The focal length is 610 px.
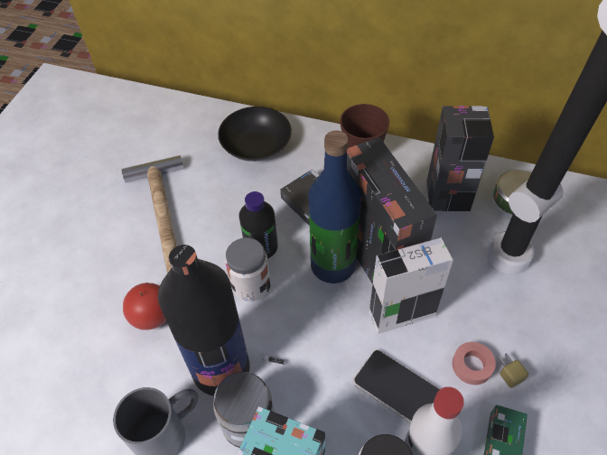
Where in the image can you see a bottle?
[334,214]

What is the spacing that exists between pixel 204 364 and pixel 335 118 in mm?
799

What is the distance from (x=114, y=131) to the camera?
4.023ft

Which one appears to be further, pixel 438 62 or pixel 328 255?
pixel 438 62

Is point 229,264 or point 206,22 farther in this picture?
point 206,22

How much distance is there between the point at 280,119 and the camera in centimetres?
119.5

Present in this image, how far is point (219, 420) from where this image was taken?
797 mm

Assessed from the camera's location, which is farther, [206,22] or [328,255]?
[206,22]

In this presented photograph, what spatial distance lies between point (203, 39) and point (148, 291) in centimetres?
68.1

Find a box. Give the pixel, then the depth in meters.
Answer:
[387,204], 0.833 meters

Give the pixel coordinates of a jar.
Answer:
(239, 403)

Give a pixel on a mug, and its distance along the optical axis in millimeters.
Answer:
[150,419], 880 millimeters

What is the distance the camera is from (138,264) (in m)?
1.040

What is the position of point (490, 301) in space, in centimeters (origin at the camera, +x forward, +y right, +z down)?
(98.0, 30.2, 12.0)

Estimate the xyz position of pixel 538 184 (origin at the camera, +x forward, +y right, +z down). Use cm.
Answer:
(84.5, 32.7, -6.0)

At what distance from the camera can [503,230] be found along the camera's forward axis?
106.0 cm

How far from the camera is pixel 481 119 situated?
95.5 centimetres

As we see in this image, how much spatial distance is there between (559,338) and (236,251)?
517mm

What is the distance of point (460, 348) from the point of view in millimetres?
915

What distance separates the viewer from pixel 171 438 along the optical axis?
2.643 feet

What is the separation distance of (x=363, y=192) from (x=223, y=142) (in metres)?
0.386
